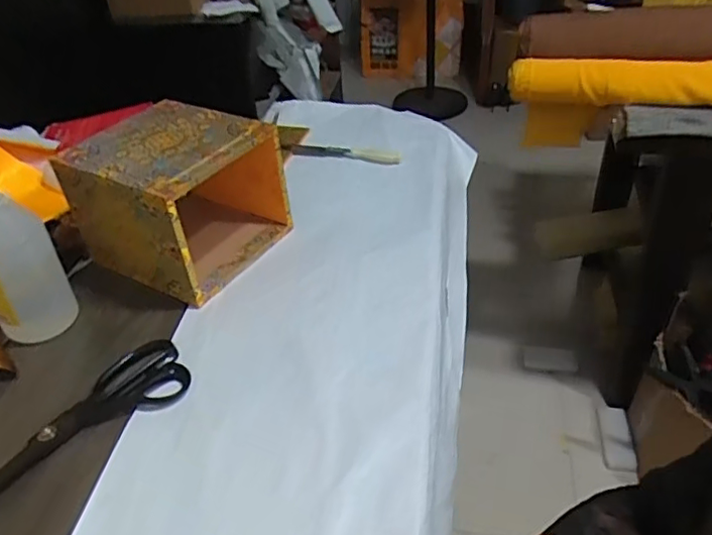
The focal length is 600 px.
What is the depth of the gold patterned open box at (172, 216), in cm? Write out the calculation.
Edges: (62, 190), (288, 190)
Actual size: about 26.6 cm
Size in pixels = 288 - 62 = 226 px
Depth = focal length * actual size / size in pixels = 600 * 26.6 / 226 = 70.6 cm
